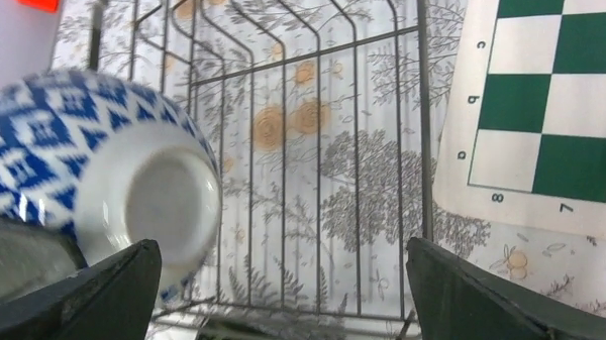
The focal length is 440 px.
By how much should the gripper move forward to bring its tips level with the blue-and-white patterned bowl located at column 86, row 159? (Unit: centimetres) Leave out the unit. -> 2.4
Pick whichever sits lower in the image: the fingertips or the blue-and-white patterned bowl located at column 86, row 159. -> the fingertips
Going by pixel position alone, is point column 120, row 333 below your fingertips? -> yes
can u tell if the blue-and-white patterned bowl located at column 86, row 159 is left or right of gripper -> left
